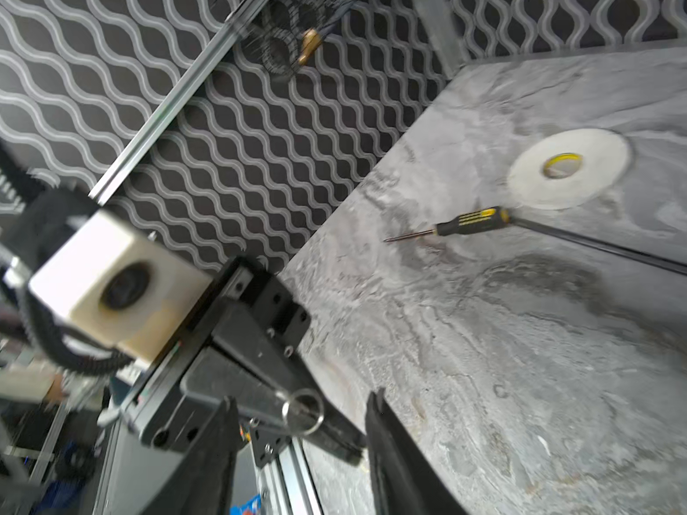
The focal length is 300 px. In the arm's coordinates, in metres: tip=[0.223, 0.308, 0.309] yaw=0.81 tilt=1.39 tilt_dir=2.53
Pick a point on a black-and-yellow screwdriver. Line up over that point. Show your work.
Black-and-yellow screwdriver: pixel (472, 220)
Where the gripper would land: below the image
Offset right in the image ≈ 0.099 m
Offset up in the image ≈ 0.290 m
Image right, in the arm's axes = (cos(yaw), sin(yaw)) = (cos(0.81), sin(0.81)) = (0.689, 0.724)
Image up, in the arm's axes = (-sin(yaw), cos(yaw)) = (-0.724, 0.689)
Move = offset right × image right + offset up × image up = 0.099 × (0.689, 0.724) + 0.290 × (-0.724, 0.689) = (-0.142, 0.271) m
New position = tip + move = (0.223, 0.308) + (-0.142, 0.271) = (0.081, 0.579) m
Length of the move = √((-0.142)² + 0.271²) = 0.306 m
Lined up before moving (within 0.02 m)? 0.306 ≥ 0.02, so no
